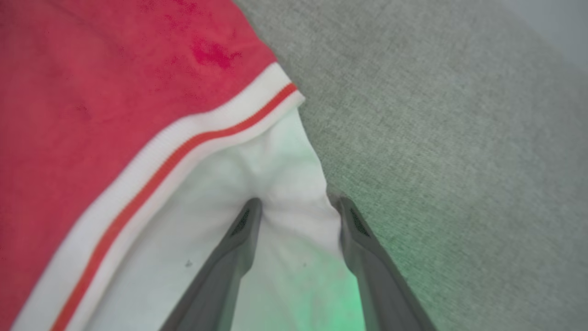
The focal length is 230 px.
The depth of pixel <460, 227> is 0.114 m.
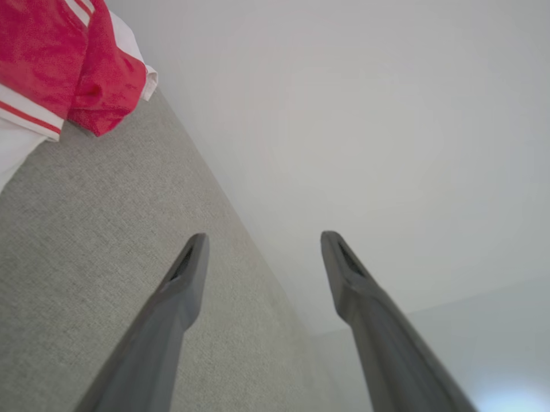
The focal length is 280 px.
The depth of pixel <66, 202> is 0.185 m.
